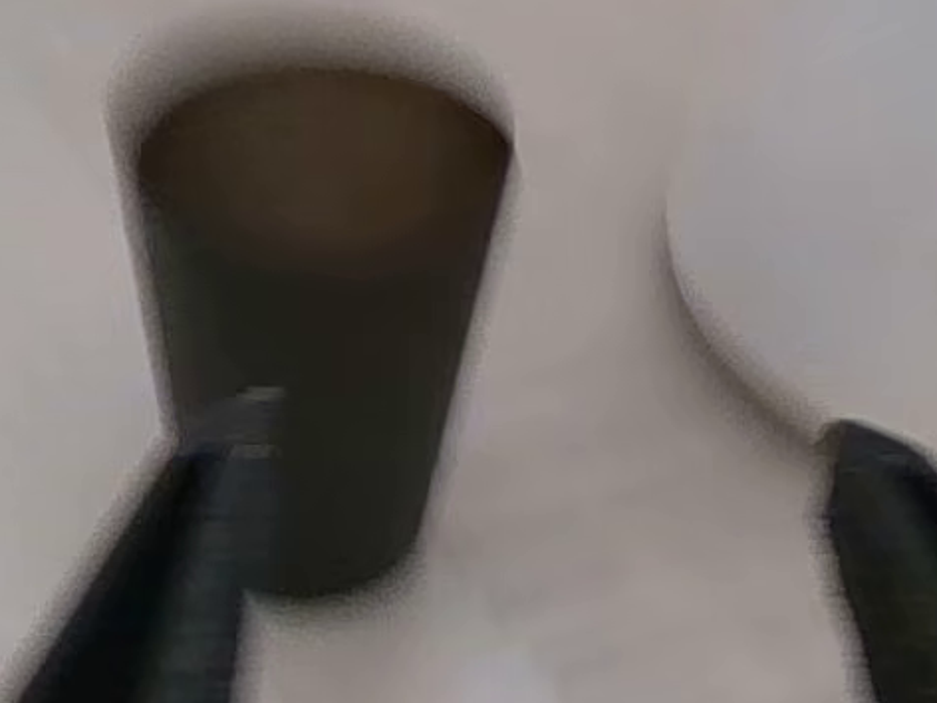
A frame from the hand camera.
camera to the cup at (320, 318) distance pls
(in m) 0.250
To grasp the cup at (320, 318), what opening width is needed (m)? 0.067
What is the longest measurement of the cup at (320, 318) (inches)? 4.9
